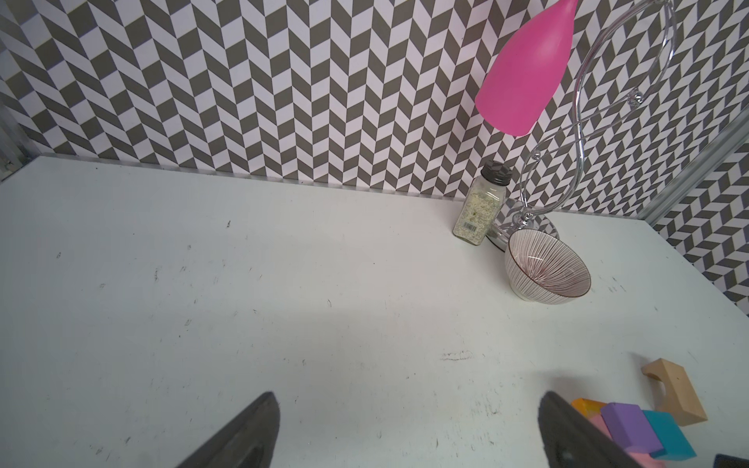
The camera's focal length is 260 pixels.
[request] Gripper vs the purple block in the camera picture: move up or move down to point straight at it? Answer in JSON.
[reply] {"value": "down"}
[request] Gripper vs the teal cube in the camera picture: move up or move down to point straight at it? Answer in JSON.
[reply] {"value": "down"}
[request] From fingertips to the ribbed bowl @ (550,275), what's the distance, in mm? Answer in JSON.
[reply] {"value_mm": 369}
[request] How far should the end effector advance along its axis to be level with the purple block, in mm? Answer in JSON.
[reply] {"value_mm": 60}
[request] tcp to the teal cube along the approach axis, how far
[mm] Answer in JSON.
[reply] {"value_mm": 54}
